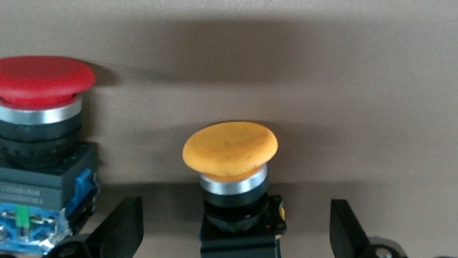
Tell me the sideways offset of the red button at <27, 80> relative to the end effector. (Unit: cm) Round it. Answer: 7 cm left.
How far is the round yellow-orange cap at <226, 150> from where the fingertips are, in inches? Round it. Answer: It's 2 in.
